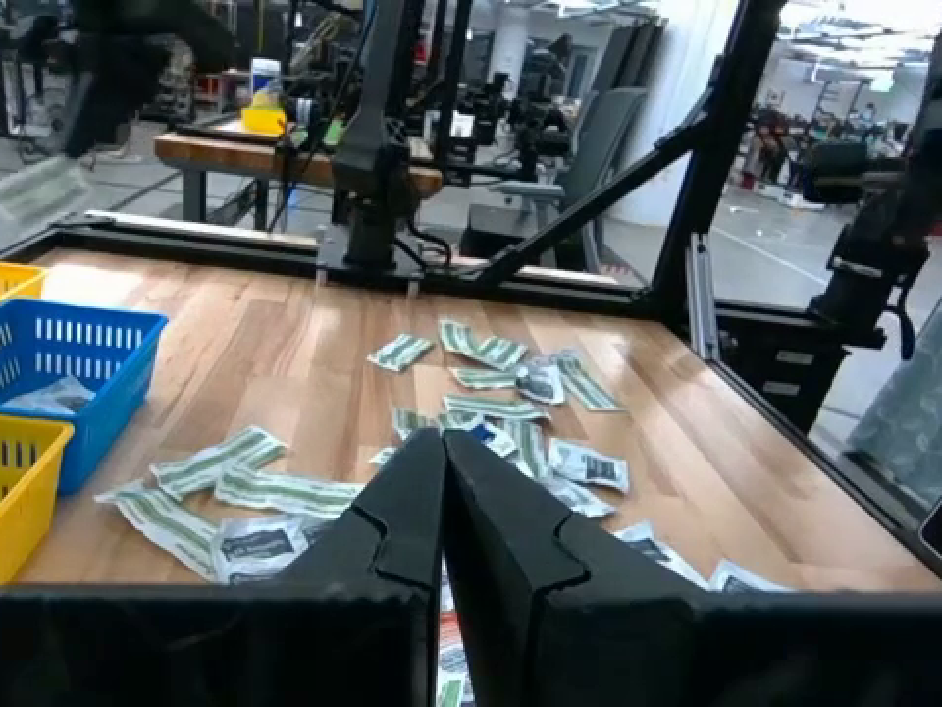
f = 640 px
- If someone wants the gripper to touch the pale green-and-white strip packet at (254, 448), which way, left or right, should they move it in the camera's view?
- left
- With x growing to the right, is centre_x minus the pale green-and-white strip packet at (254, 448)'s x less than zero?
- no
